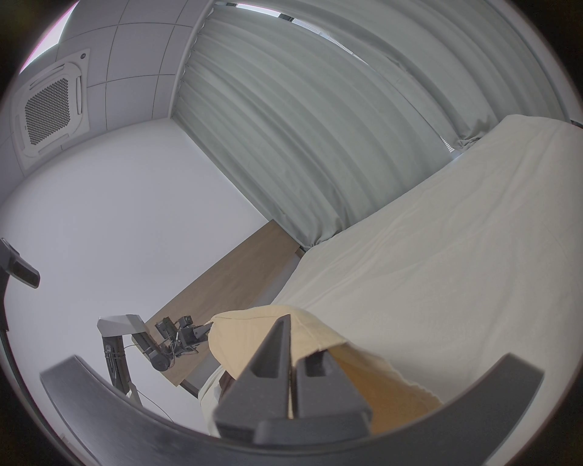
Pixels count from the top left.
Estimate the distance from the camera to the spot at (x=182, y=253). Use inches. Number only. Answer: 40.4
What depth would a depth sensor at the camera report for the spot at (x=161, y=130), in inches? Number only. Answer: 53.2
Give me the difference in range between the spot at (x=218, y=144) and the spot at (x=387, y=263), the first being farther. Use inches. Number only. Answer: 34.6
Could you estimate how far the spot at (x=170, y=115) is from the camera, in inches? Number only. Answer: 57.2
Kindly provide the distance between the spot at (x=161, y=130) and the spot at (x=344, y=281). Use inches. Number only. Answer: 95.6
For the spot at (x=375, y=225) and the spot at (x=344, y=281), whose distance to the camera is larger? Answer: spot at (x=375, y=225)
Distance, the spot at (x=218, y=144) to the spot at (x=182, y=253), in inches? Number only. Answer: 44.4
